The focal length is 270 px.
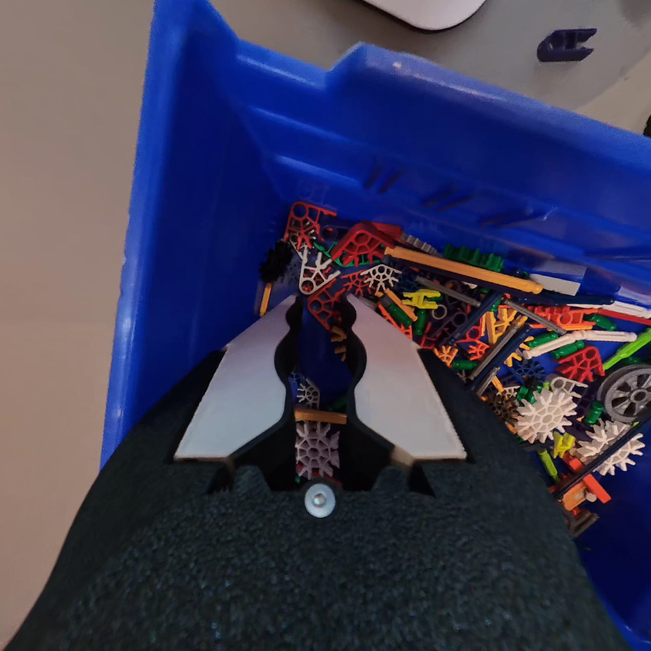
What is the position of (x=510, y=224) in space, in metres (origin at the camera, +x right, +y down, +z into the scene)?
(0.065, -0.035, 0.096)

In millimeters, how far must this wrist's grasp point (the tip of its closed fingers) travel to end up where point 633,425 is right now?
212

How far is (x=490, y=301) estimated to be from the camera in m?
0.151

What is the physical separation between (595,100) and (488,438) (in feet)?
0.627

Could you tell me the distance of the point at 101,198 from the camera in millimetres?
145

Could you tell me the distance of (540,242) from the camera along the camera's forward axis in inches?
4.15

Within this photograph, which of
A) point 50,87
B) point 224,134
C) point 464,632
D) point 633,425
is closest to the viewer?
point 464,632

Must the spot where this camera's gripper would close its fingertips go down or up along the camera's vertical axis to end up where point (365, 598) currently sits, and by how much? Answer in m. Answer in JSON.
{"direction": "down", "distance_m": 0.056}

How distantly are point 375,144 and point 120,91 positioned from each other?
14.6cm

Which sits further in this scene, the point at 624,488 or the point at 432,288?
the point at 624,488

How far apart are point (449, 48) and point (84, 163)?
0.192m

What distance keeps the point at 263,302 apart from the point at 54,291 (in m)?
0.120

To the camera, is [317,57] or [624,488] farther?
[624,488]

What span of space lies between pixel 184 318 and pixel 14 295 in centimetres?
15.7

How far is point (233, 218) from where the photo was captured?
9.0 cm

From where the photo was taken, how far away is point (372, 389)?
0.079 meters

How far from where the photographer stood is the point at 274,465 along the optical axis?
0.074 metres

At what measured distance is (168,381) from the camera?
0.261 feet

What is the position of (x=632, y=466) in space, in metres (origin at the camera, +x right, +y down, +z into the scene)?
(0.203, 0.093, 0.181)

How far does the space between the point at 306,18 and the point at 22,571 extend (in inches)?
15.74

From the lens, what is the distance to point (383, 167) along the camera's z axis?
81mm

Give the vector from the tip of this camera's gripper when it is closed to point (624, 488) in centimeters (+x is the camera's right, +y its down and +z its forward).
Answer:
(19.9, 12.4, 3.1)

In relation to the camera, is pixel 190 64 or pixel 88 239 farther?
pixel 88 239

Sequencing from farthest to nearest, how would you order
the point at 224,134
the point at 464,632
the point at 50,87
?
1. the point at 50,87
2. the point at 224,134
3. the point at 464,632

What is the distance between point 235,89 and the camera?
64 mm

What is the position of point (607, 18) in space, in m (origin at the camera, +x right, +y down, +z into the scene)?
(0.137, -0.149, 0.133)

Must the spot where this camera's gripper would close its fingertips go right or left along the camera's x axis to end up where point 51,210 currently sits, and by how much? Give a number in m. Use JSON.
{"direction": "left", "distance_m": 0.146}
